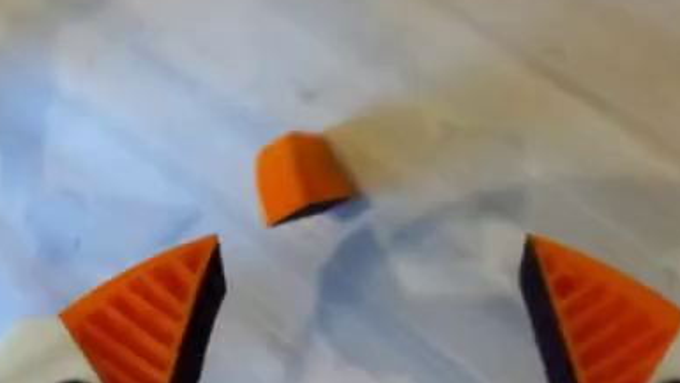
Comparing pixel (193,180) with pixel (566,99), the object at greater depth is pixel (193,180).
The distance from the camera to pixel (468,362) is 33.2 centimetres.
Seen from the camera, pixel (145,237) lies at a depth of 37.3 centimetres.
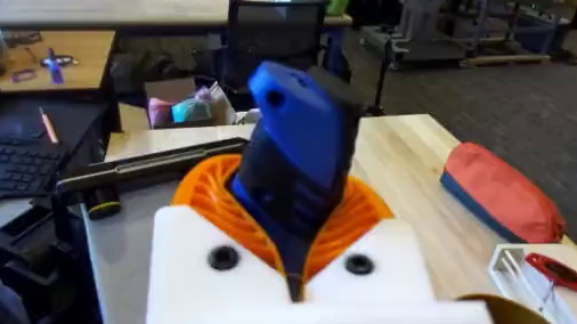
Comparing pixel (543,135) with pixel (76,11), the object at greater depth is pixel (543,135).
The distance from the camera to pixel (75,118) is 86.7 centimetres.
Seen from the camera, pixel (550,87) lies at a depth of 387.4 centimetres.
